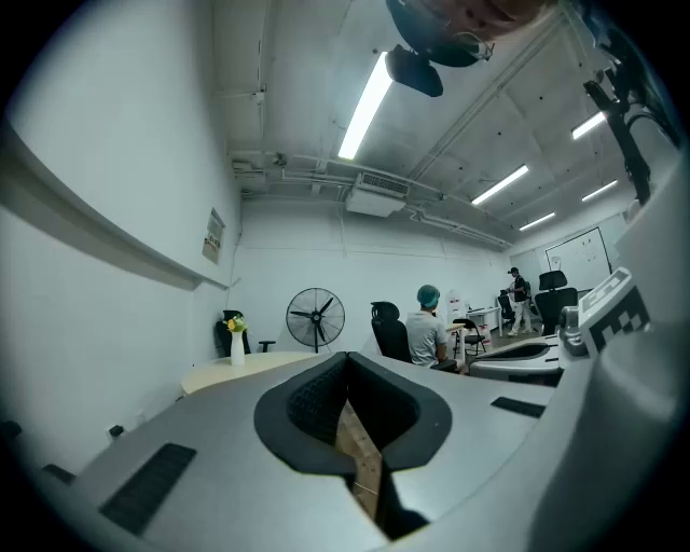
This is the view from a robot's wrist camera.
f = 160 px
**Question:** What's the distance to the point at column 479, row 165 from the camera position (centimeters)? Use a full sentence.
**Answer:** The range from the camera to the point at column 479, row 165 is 234.5 centimeters.

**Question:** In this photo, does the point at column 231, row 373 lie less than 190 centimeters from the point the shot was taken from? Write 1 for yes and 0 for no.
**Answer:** 1

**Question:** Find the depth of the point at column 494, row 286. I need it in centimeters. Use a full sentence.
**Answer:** The point at column 494, row 286 appears at a camera distance of 429.5 centimeters.

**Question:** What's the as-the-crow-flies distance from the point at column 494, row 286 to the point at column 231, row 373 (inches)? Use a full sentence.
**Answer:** The distance separating the point at column 494, row 286 and the point at column 231, row 373 is roughly 265.2 inches.

